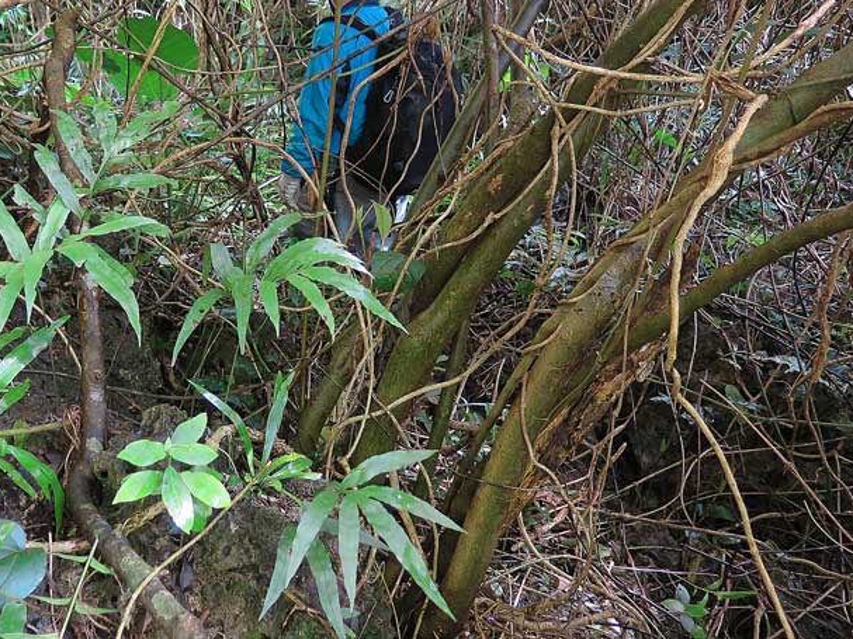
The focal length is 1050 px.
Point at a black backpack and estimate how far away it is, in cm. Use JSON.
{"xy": [399, 108], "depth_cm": 316.0}
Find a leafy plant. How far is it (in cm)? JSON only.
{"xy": [274, 274], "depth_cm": 196.4}
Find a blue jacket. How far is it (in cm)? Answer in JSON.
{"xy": [322, 86], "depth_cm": 340.5}
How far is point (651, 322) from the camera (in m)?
2.129
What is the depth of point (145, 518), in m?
2.001
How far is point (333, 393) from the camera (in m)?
2.339
